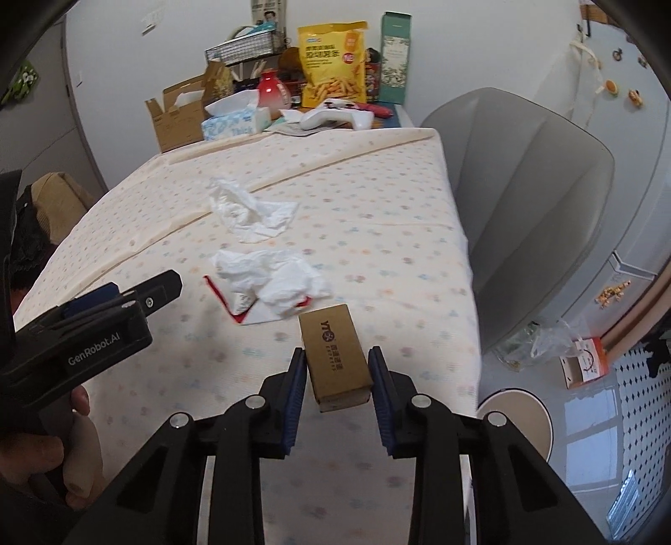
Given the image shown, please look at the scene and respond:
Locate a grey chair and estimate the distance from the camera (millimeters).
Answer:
(537, 201), 355 millimeters

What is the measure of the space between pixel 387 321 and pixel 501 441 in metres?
0.138

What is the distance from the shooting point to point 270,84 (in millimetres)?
499

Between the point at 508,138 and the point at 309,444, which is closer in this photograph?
the point at 309,444

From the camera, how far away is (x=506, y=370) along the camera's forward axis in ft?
2.797

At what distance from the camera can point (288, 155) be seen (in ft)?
1.170

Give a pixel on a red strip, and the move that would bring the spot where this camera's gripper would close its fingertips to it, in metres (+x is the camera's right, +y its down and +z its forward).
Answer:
[227,304], offset (-0.091, -0.022, 0.072)

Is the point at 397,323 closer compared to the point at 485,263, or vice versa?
the point at 397,323

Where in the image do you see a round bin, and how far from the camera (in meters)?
[516,415], 0.461 meters

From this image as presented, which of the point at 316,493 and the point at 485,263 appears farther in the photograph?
the point at 485,263

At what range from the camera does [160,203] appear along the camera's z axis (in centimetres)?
32.3

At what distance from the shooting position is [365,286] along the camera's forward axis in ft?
0.690

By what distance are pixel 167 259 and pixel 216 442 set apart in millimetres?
248

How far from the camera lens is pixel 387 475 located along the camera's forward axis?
0.121 m

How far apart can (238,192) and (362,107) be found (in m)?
0.517

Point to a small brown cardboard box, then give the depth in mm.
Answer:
[334,354], 114 mm

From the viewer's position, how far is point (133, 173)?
443 mm

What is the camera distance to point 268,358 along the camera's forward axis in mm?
173

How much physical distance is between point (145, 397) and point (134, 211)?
337 mm

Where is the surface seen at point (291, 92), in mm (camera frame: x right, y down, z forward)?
(-149, -659, 680)

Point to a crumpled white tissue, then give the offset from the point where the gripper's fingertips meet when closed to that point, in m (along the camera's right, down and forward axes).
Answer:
(248,212), offset (-0.090, -0.113, 0.115)

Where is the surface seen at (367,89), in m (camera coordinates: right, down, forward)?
(0.101, -0.625, 0.630)
